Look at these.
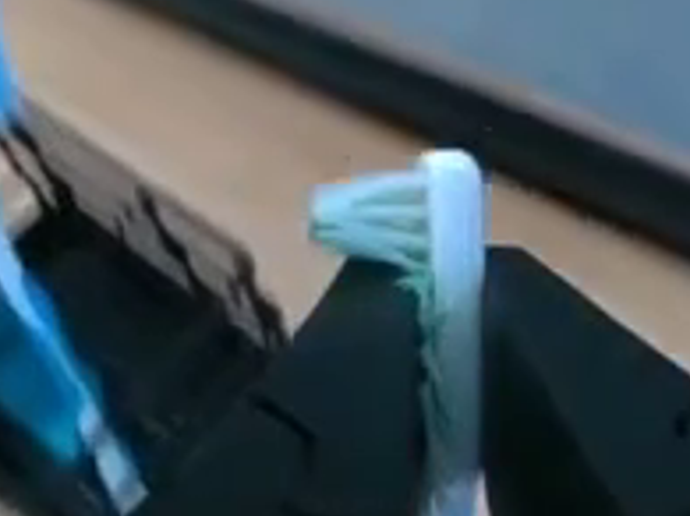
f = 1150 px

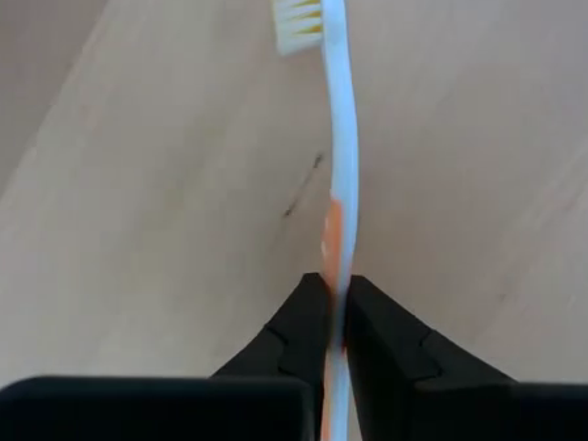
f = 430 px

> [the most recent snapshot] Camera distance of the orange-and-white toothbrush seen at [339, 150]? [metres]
About 0.118 m.
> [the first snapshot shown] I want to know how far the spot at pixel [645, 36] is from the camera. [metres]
It's 1.505 m away.
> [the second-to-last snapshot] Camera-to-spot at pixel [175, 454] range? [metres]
0.322 m or so.
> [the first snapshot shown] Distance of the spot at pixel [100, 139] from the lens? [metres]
About 0.438 m from the camera.
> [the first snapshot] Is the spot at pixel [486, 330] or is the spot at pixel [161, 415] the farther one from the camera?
The spot at pixel [161, 415], I'd say.
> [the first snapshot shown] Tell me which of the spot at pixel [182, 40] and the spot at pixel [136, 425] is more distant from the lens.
That's the spot at pixel [182, 40].
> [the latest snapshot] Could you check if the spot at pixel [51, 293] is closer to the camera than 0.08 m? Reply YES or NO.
NO
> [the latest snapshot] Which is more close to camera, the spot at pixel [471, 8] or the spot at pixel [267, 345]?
The spot at pixel [267, 345], I think.
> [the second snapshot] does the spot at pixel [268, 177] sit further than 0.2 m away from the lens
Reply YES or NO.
NO
